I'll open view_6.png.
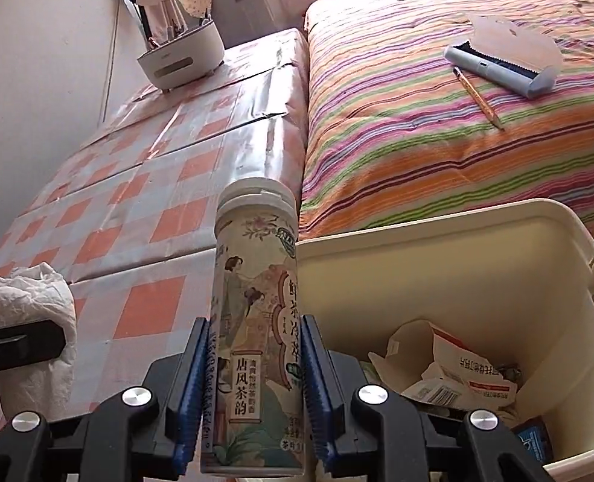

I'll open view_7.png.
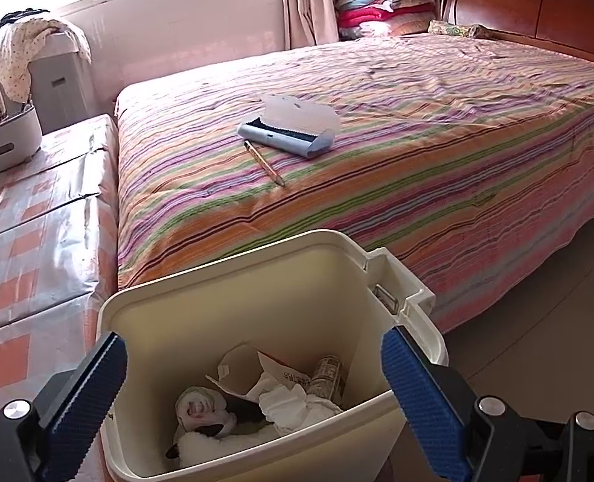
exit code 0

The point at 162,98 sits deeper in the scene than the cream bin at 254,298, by 660 mm.
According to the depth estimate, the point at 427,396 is 84 mm from the camera.
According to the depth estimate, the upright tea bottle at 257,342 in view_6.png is 100 mm from the camera.
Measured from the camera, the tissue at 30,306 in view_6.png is 134 mm away.
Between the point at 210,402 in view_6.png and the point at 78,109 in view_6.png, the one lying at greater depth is the point at 78,109 in view_6.png.
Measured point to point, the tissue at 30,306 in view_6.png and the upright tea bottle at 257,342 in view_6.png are 113 mm apart.
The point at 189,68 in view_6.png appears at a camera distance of 789 mm.
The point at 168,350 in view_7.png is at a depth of 307 mm.
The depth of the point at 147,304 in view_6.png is 274 mm.
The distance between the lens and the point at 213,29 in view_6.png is 783 mm.
